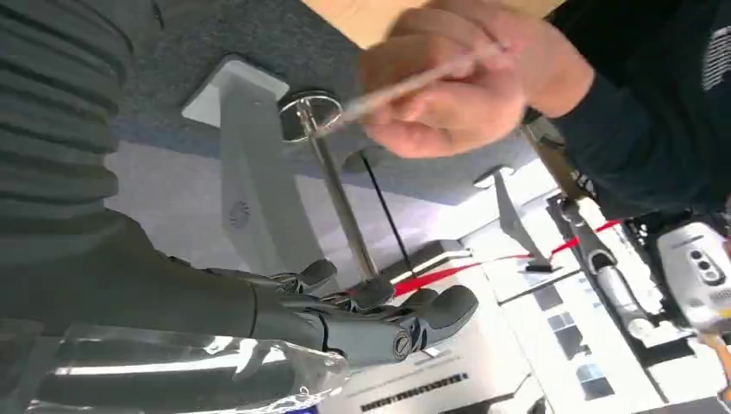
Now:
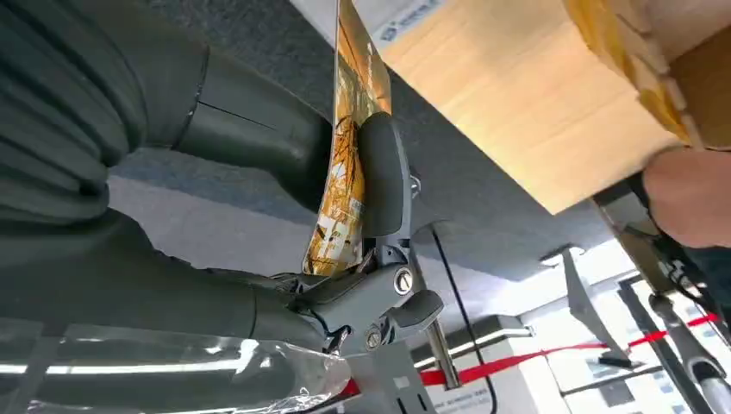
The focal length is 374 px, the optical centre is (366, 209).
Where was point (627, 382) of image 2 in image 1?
[556, 287]
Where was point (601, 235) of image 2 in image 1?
[528, 154]
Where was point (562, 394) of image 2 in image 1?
[499, 304]
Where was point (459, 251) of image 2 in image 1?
[393, 178]
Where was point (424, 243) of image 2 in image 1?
[354, 172]
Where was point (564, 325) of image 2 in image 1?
[499, 243]
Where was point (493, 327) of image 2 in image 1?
[435, 251]
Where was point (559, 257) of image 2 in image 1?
[491, 178]
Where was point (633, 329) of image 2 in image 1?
[558, 239]
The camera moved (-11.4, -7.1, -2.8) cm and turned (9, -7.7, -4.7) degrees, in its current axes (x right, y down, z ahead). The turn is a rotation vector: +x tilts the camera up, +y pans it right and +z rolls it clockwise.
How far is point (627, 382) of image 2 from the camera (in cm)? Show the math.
Same point in image 1: (556, 287)
Lens distortion: small
Corrected for the turn = (556, 287) rotated by (-9, 7.7, 4.7) degrees = (626, 381)
Shift in x = 626 - 627 = -1 px, too small to triangulate
Depth ≈ 470.0 cm
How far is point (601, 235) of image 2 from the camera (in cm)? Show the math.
Same point in image 1: (528, 154)
Lens distortion: small
Corrected for the turn = (528, 154) rotated by (-9, 7.7, 4.7) degrees = (592, 228)
Shift in x = 592 - 601 = -9 px, too small to triangulate
Depth ≈ 345.4 cm
